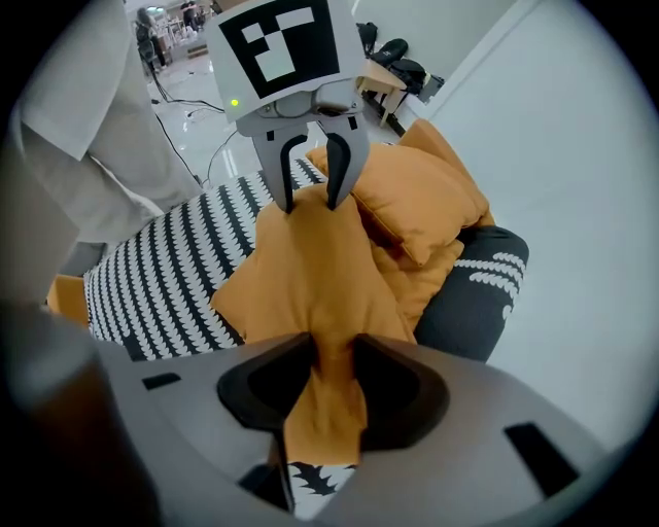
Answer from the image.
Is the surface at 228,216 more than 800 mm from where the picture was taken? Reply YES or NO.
NO
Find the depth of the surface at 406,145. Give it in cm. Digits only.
57.7
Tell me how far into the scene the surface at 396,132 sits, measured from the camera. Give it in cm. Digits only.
119.9
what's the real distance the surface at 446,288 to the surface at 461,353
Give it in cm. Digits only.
17.1
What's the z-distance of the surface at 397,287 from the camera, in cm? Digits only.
24.5
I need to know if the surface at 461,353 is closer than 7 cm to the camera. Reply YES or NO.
NO
